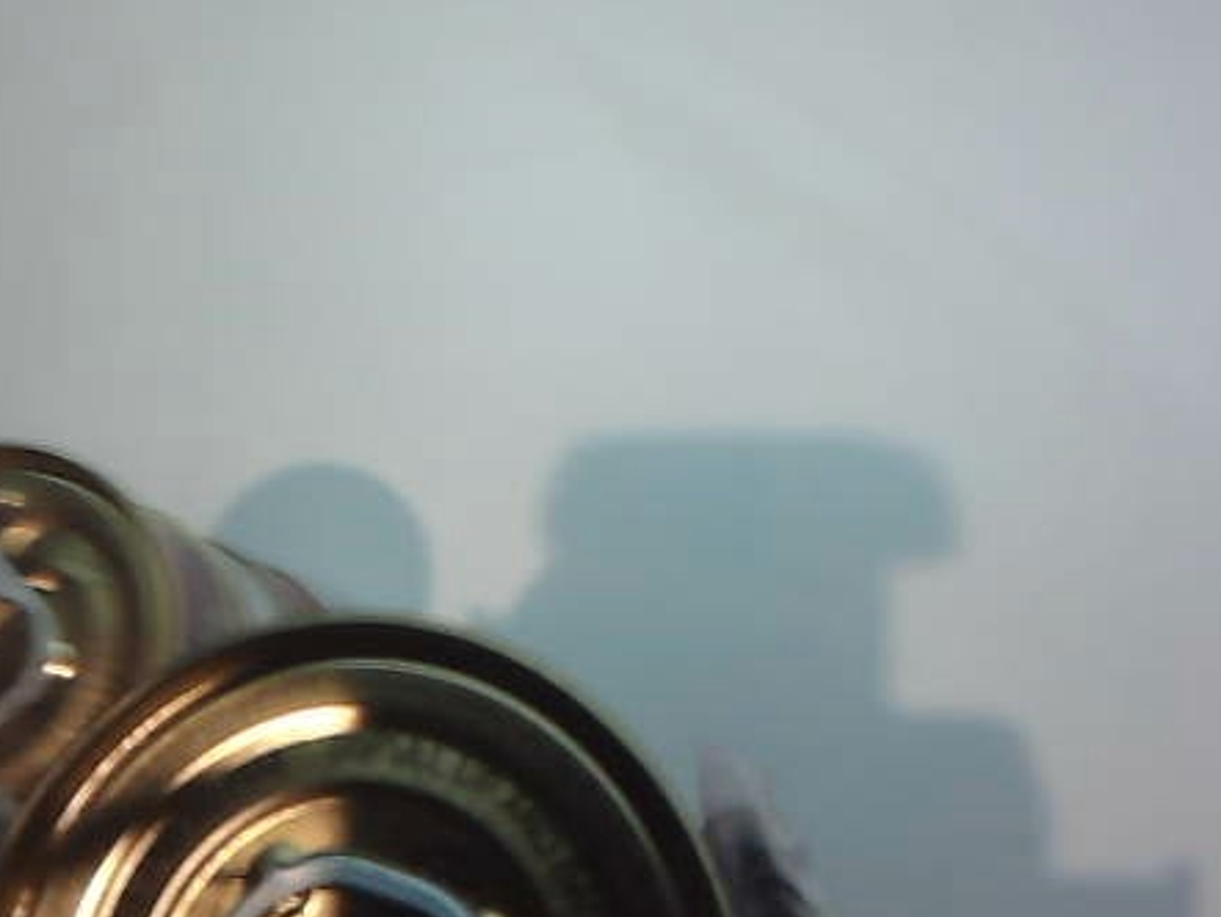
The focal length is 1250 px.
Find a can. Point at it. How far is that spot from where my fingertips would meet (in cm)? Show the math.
Where the fingertips would meet: pixel (365, 832), depth ≈ 9.6 cm
Can: pixel (366, 816), depth ≈ 9.1 cm
Forward = object depth − fingertip depth = 9.1 − 9.6 = -0.5 cm
Right of the fingertips ≈ 0.1 cm
Down from the fingertips ≈ -0.3 cm
Total distance = √(forward² + right² + down²) = √((-0.5)² + 0.1² + (-0.3)²) = 0.6 cm
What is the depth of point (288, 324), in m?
0.324
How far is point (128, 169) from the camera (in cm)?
34.4
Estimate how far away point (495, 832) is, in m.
0.090
